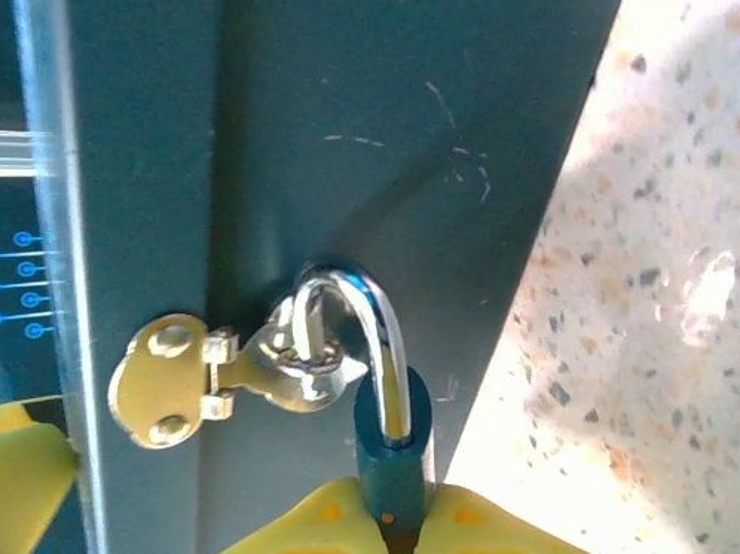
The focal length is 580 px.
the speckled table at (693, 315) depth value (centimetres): 8
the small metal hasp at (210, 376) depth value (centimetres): 9
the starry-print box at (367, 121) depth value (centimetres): 8
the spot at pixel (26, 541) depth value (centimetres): 13
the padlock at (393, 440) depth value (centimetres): 8
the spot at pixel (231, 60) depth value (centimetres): 7
